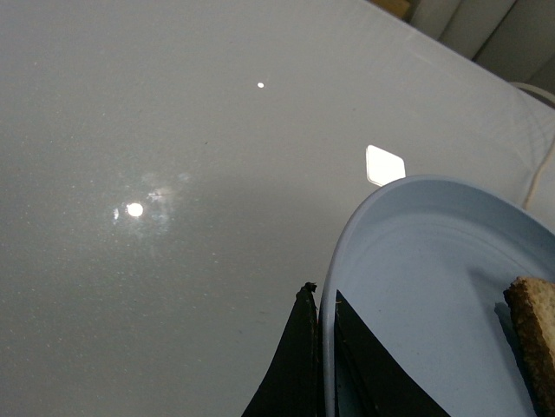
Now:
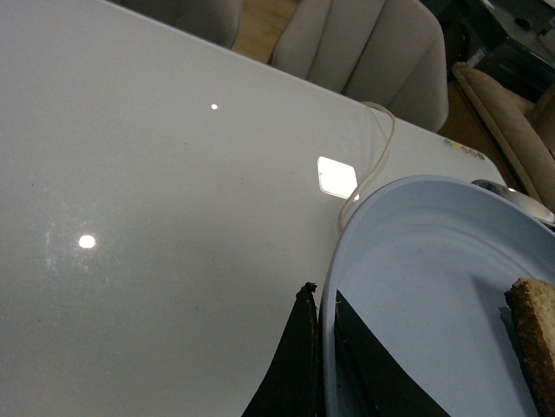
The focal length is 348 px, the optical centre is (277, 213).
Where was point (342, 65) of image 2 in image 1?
[475, 42]
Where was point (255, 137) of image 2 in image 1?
[416, 115]
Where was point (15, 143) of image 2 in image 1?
[180, 94]
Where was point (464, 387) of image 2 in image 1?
moved
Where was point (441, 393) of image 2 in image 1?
moved
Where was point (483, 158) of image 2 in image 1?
out of view
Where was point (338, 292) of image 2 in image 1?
on the gripper
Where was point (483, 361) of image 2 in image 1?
moved
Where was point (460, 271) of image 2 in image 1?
moved
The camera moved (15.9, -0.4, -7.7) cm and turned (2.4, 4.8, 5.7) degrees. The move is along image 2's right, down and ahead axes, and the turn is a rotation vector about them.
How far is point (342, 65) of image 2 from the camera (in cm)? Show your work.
In image 1: (475, 42)
Lens distortion: small
Corrected for the turn = (475, 42) rotated by (-2.4, -4.8, -5.7) degrees = (419, 50)
Shift in x = 419 - 342 = 77 px
Pixels from centre = 419 - 277 = 142 px
Depth = (focal length * move right - pixels from centre * move ahead) / shift = (348 * 15.9 - 142 * (-7.7)) / 77 = (5533.2 - (-1093.4)) / 77 = 6626.6 / 77 = 86.1 cm
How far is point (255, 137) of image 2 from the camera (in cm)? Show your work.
In image 1: (416, 115)
Lens distortion: small
Corrected for the turn = (416, 115) rotated by (-2.4, -4.8, -5.7) degrees = (373, 122)
Shift in x = 373 - 255 = 118 px
Pixels from centre = 373 - 277 = 96 px
Depth = (focal length * move right - pixels from centre * move ahead) / shift = (348 * 15.9 - 96 * (-7.7)) / 118 = (5533.2 - (-739.2)) / 118 = 6272.4 / 118 = 53.2 cm
